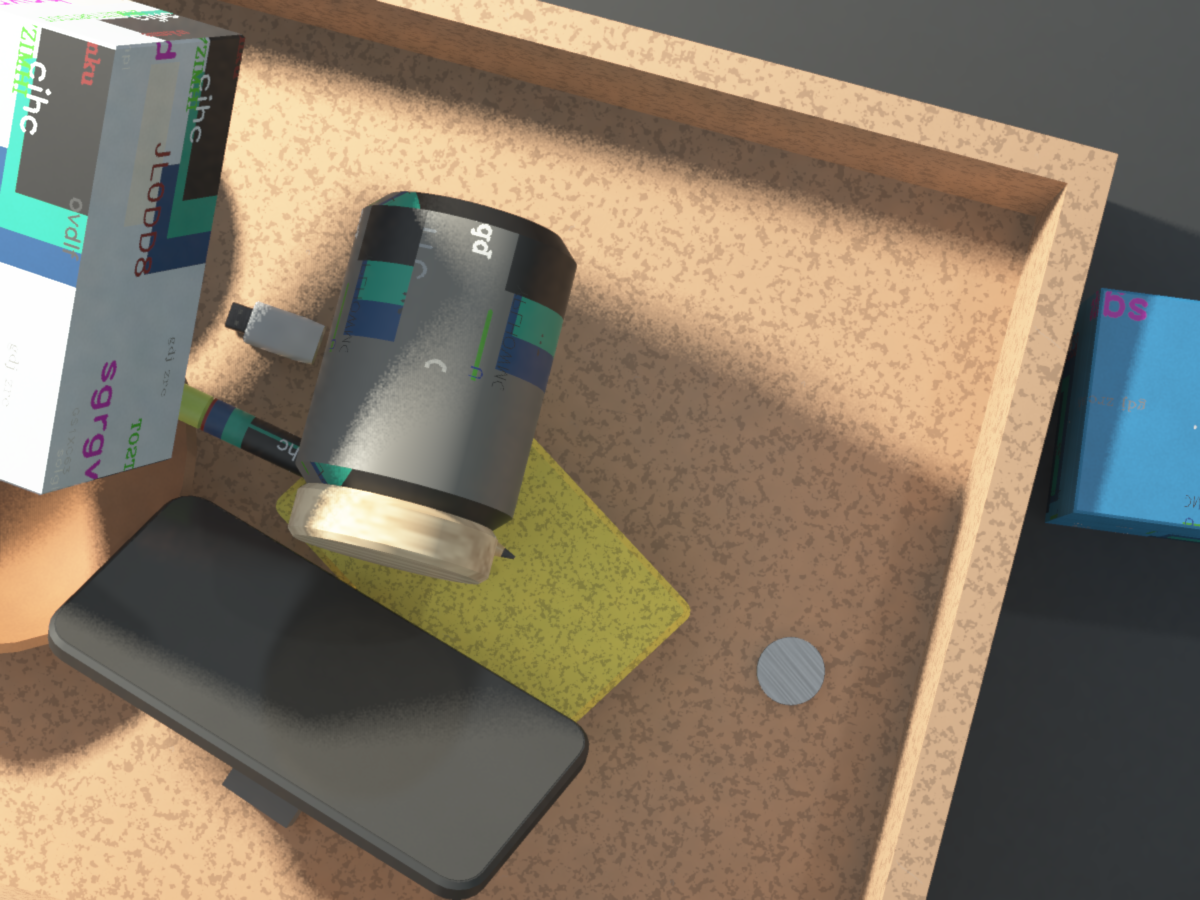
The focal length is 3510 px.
**If I'm looking through this camera, how far away is the jar at column 431, row 385?**
I'd say 37.9 inches.

**What's the camera depth reading for the coin at column 790, row 671?**
It's about 41.8 inches away.

**Guess how far the phone at column 321, row 695 is from the lens.**
The depth is 39.3 inches.

**Give me the depth of the plug at column 277, row 331.**
Around 41.8 inches.

